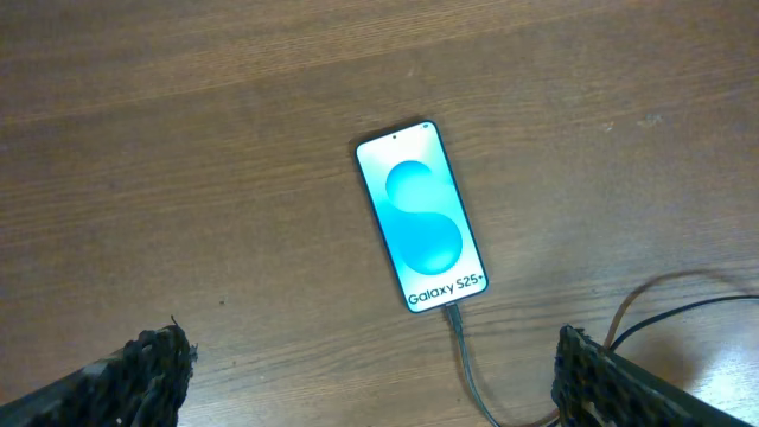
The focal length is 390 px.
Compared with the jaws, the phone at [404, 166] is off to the right.
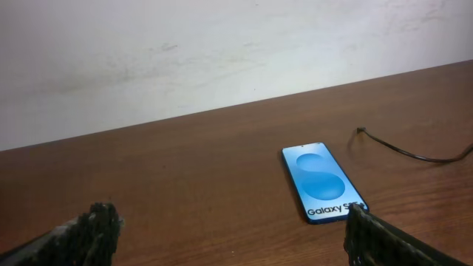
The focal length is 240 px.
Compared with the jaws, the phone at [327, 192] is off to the right.
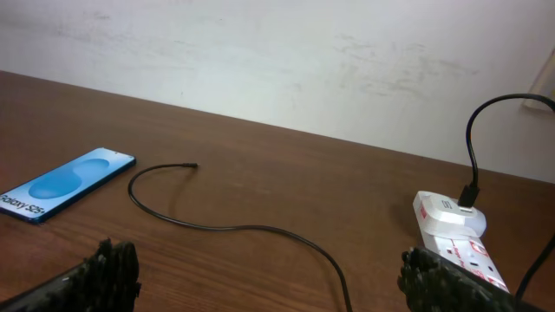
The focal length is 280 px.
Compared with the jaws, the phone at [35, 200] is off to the left.
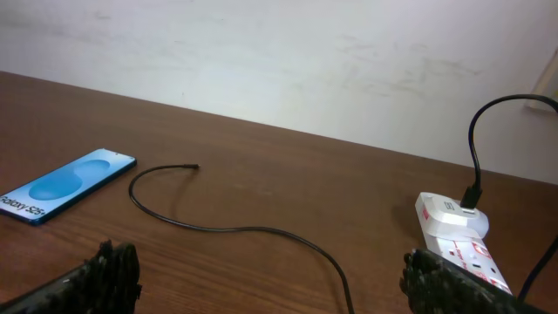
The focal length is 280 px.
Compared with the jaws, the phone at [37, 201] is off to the left.
